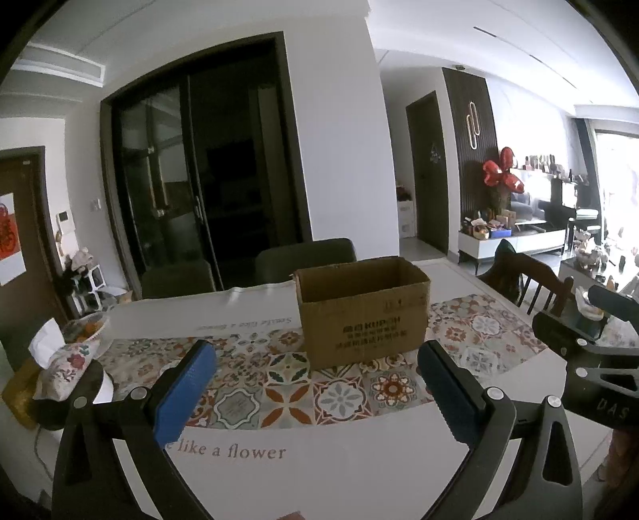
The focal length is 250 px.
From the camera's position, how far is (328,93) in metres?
1.258

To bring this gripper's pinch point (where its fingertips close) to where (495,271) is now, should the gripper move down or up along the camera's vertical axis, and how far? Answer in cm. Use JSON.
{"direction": "up", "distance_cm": 3.5}

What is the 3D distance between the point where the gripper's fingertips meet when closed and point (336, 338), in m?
0.296

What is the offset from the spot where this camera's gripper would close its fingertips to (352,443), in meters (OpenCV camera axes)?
(0.051, 0.209, 0.155)

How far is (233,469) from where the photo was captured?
25.1 cm

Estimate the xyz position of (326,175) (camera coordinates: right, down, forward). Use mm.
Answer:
(66, -605, 1460)

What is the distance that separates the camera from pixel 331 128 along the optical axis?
1.351 meters

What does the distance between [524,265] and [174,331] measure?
3.751 ft

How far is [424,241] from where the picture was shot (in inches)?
136.81

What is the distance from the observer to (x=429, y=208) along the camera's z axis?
3144mm

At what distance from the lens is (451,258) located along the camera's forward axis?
8.902 feet

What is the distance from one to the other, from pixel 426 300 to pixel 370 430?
23.8 centimetres

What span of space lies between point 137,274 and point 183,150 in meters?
1.079

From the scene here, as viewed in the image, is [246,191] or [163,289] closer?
[163,289]

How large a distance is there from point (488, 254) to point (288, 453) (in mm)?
2630

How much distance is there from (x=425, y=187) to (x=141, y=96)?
3.540m

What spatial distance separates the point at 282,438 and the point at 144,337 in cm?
56.4

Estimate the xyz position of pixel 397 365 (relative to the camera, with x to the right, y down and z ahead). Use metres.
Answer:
(0.152, 0.176, 0.422)

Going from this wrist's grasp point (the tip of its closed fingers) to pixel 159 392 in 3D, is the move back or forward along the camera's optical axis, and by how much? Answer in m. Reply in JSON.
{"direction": "back", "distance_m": 0.062}

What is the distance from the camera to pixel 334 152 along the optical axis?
1.411m

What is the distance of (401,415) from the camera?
31.6 centimetres

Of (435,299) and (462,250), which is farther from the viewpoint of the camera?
(462,250)

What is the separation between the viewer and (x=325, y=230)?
159.1 cm

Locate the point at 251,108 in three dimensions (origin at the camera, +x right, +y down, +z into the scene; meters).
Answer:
(-0.457, -1.154, 1.418)

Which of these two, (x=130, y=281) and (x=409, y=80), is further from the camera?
(x=409, y=80)

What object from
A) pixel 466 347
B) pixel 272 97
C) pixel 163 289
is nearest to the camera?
pixel 466 347

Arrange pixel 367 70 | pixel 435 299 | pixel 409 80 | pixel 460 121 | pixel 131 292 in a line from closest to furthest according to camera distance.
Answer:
1. pixel 435 299
2. pixel 367 70
3. pixel 131 292
4. pixel 460 121
5. pixel 409 80
